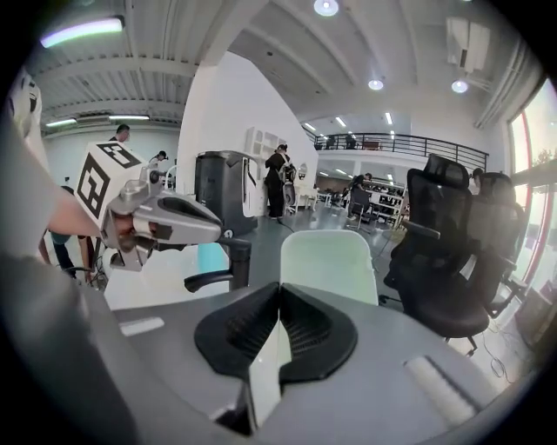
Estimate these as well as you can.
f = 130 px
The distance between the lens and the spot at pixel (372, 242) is 2.2 metres.
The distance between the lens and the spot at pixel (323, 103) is 5.1 metres.
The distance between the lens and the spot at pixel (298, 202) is 4.2 metres.
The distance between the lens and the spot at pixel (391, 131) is 5.0 metres.
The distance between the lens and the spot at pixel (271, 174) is 2.4 metres.
